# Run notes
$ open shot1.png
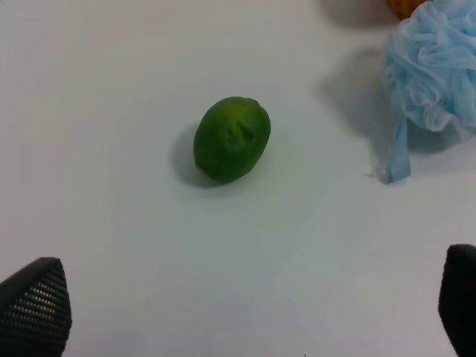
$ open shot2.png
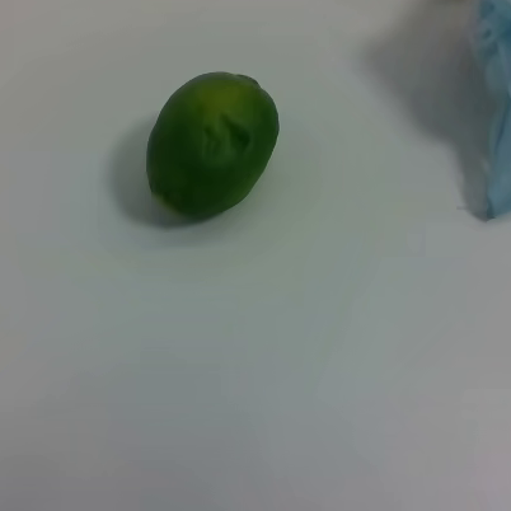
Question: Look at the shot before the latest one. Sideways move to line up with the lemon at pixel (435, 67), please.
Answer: Right 127 mm.

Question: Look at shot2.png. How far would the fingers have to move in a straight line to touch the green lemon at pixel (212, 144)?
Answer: Roughly 181 mm.

